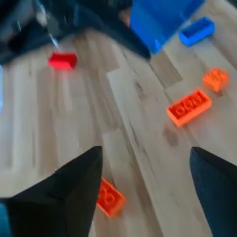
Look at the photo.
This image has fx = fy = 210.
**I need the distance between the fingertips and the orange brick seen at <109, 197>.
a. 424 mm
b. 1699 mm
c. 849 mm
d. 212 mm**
d.

